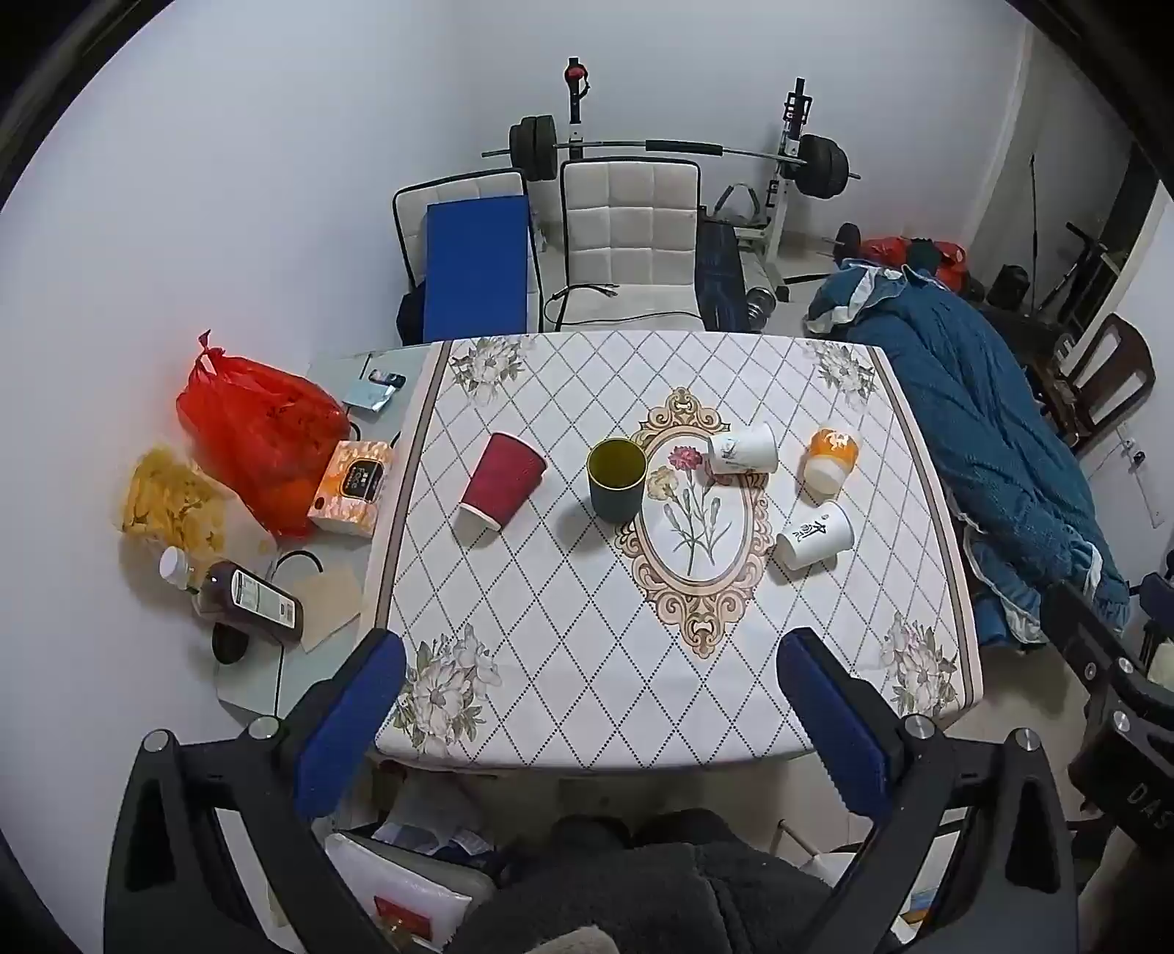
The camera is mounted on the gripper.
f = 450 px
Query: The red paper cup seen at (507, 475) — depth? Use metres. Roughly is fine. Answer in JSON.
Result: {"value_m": 0.56}
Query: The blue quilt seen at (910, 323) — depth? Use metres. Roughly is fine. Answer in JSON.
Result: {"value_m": 1.33}
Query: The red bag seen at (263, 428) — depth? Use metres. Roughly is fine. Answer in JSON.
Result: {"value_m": 0.52}
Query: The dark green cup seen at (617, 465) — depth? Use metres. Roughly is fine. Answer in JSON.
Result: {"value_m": 0.55}
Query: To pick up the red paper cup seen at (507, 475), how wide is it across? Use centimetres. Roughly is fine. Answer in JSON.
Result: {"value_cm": 8}
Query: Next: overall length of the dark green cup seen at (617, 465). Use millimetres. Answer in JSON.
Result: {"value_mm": 111}
